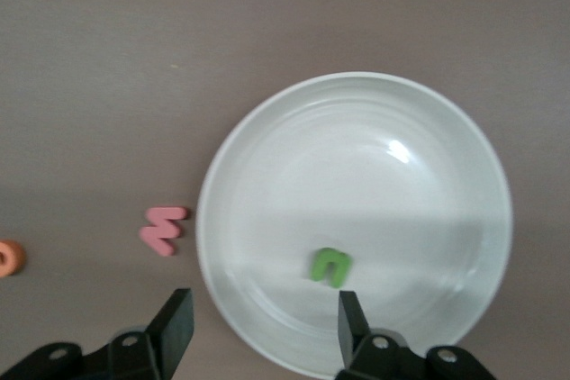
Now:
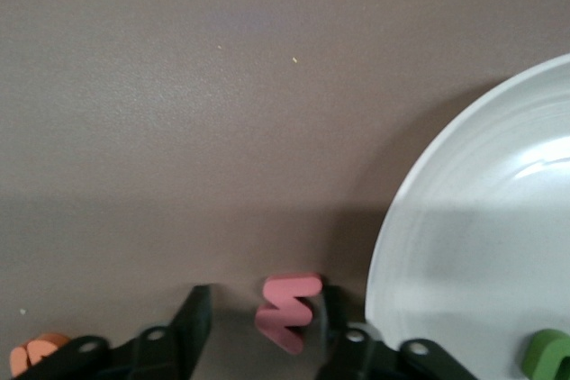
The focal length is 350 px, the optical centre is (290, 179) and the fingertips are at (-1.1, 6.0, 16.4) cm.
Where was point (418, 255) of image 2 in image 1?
[239, 198]
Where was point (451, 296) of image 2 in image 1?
[264, 225]
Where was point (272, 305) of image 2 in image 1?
[151, 223]
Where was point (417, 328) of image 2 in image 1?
[241, 244]
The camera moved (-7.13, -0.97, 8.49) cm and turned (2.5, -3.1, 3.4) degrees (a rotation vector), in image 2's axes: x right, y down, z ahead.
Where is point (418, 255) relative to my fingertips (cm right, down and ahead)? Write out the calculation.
Same point in image 1: (239, 198)
Lens distortion: small
Without the rotation = (239, 198) rotated by (-2.5, 3.1, -3.4) degrees = (260, 216)
Shift in x = 260 - 418 = -158 px
Pixels from centre = 260 - 290 = -30 px
Depth = (focal length * move right - pixels from centre * move ahead) / shift = (350 * (-7.13) - (-30) * 8.49) / (-158) = (-2495.5 - (-254.7)) / (-158) = -2240.8 / (-158) = 14.2 cm
Right of the camera = (x - centre x) * depth / focal length = (418 - 290) * 14.2 / 350 = 5.2 cm
Down from the camera = (y - centre y) * depth / focal length = (255 - 179) * 14.2 / 350 = 3.1 cm
From the fingertips = (right, down, depth) - fingertips = (5.2, 3.1, 14.2) - (-1.1, 6.0, 16.4) = (6.3, -2.9, -2.2) cm
Is that point where the fingertips would close? no
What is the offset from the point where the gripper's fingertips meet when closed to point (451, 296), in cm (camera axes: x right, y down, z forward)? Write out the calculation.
Same point in image 1: (264, 225)
Lens distortion: small
Without the rotation = (264, 225) rotated by (-2.5, 3.1, -3.4) degrees = (286, 241)
Shift in x = 286 - 451 = -165 px
Pixels from centre = 286 - 290 = -4 px
Depth = (focal length * move right - pixels from centre * move ahead) / shift = (350 * (-7.13) - (-4) * 8.49) / (-165) = (-2495.5 - (-33.96)) / (-165) = -2461.54 / (-165) = 14.9 cm
Right of the camera = (x - centre x) * depth / focal length = (451 - 290) * 14.9 / 350 = 6.9 cm
Down from the camera = (y - centre y) * depth / focal length = (296 - 179) * 14.9 / 350 = 5.0 cm
From the fingertips = (right, down, depth) - fingertips = (6.9, 5.0, 14.9) - (-1.1, 6.0, 16.4) = (8.0, -1.0, -1.5) cm
Is that point where the fingertips would close? no
